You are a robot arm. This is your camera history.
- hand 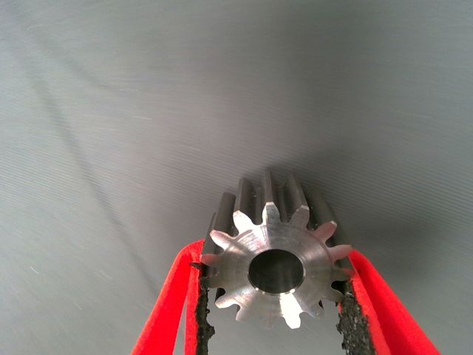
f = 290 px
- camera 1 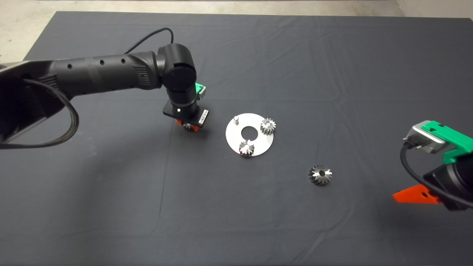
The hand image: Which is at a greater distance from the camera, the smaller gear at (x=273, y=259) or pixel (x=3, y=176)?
Pixel (x=3, y=176) sits farther back.
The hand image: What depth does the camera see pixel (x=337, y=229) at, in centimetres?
Maybe 8.2 cm.
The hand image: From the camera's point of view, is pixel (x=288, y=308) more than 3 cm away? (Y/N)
Y.
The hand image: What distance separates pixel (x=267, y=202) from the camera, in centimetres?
Around 7.5 cm.
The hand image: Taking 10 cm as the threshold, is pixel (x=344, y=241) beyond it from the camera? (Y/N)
N.
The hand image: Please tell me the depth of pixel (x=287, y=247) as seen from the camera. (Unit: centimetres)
Roughly 7.5 cm from the viewpoint.
